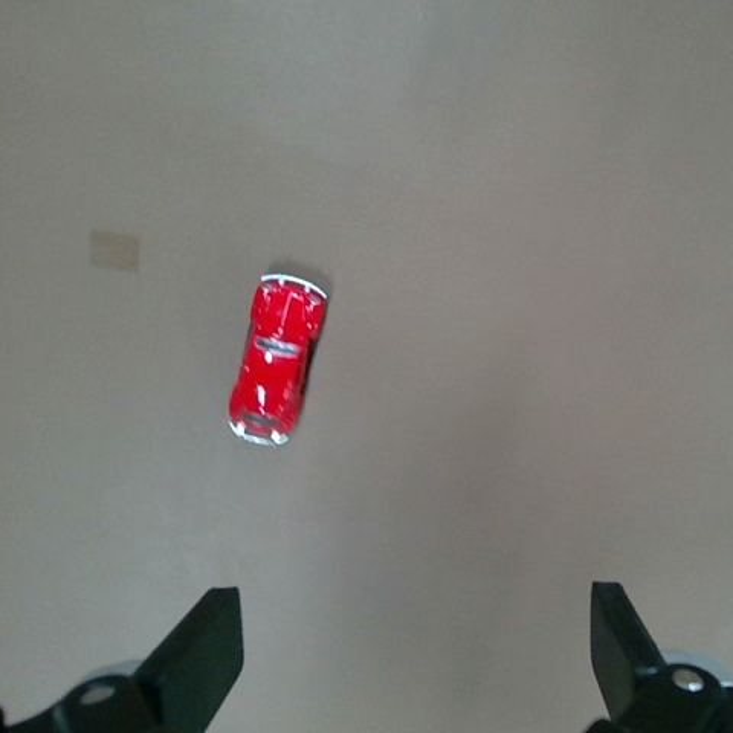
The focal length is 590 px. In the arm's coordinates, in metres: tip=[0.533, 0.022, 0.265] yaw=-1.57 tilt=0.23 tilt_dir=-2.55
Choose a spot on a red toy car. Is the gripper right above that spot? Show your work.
Red toy car: at (290, 304)
Going straight down, the gripper lands at: (391, 355)
Gap right in the image ≈ -0.064 m
Gap up in the image ≈ 0.043 m
Image right, in the arm's axes = (cos(yaw), sin(yaw)) = (cos(-1.57), sin(-1.57)) = (0.001, -1.000)
Image up, in the arm's axes = (-sin(yaw), cos(yaw)) = (1.000, 0.001)
Move = gap right × image right + gap up × image up = -0.064 × (0.001, -1.000) + 0.043 × (1.000, 0.001) = (0.043, 0.064) m
Target = tip + move = (0.533, 0.022) + (0.043, 0.064) = (0.576, 0.086) m
Distance to move = √(0.043² + 0.064²) = 0.077 m
Lined up (within 0.02 m)? 0.077 ≥ 0.02, so no
